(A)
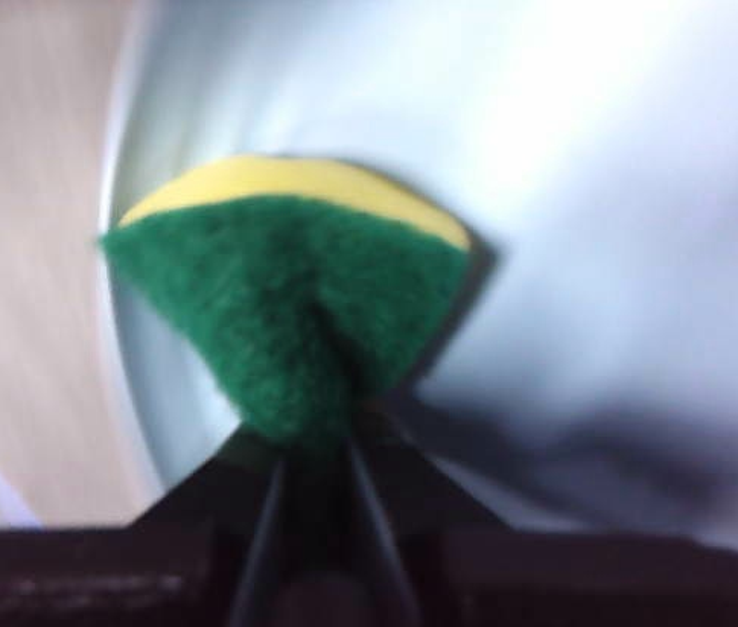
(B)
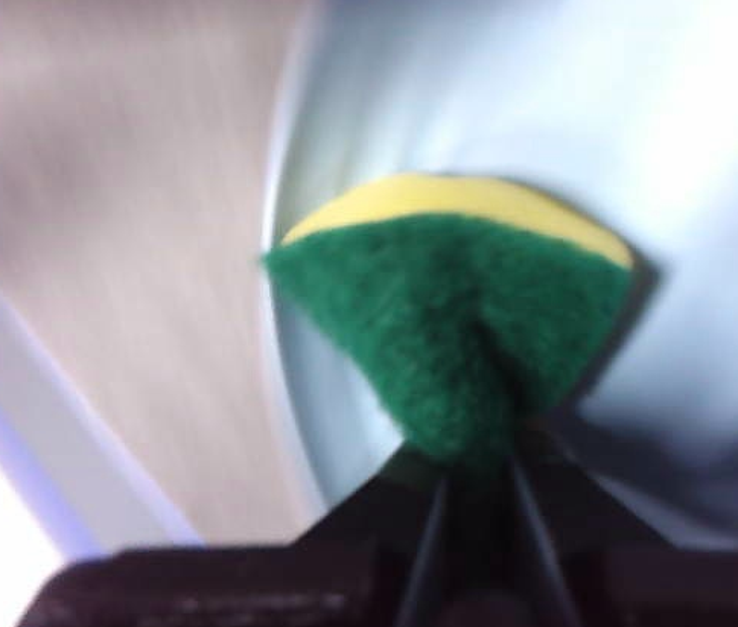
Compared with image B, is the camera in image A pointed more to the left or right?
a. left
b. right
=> b
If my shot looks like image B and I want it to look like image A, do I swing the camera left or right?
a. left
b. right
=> b
